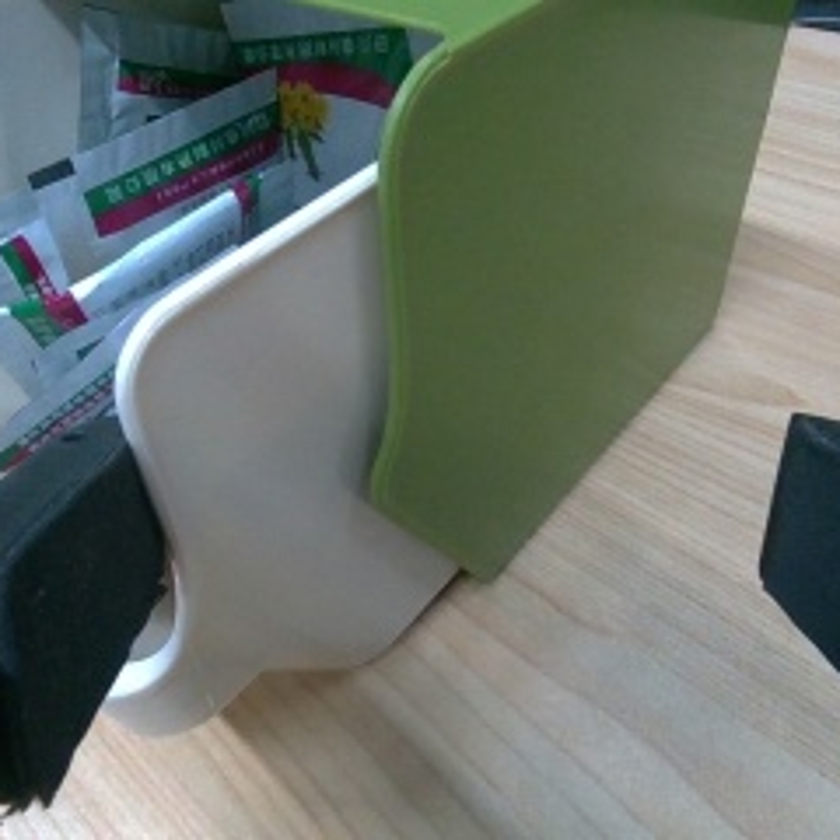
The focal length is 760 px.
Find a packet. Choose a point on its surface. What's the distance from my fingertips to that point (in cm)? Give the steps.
Where the fingertips would meet: pixel (447, 463), depth ~ 11.2 cm
Packet: pixel (155, 61), depth ~ 17.4 cm
Ahead = object depth - fingertip depth = 17.4 - 11.2 = 6.2 cm
Right of the fingertips ~ -6.2 cm
Down from the fingertips ~ -8.9 cm
Straight-line distance = sqrt(ahead**2 + right**2 + down**2) = sqrt(6.2**2 + (-6.2)**2 + (-8.9)**2) = 12.5 cm
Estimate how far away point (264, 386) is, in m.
0.085
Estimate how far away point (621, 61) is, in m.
0.123
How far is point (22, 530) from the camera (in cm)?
6.2
